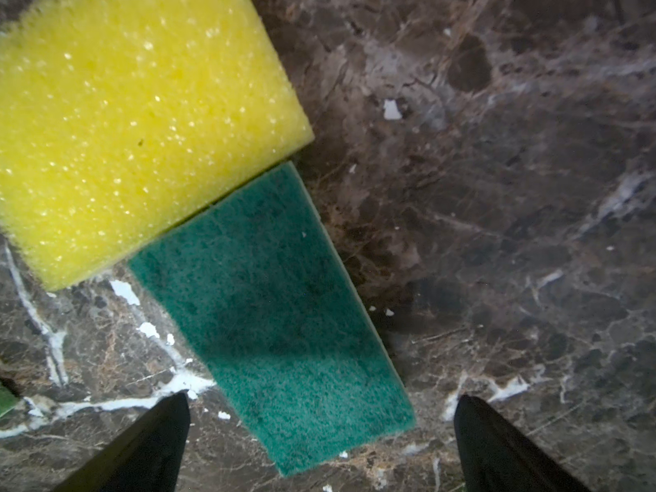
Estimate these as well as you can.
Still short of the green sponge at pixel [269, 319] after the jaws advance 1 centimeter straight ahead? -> yep
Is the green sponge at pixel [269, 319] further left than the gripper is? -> yep
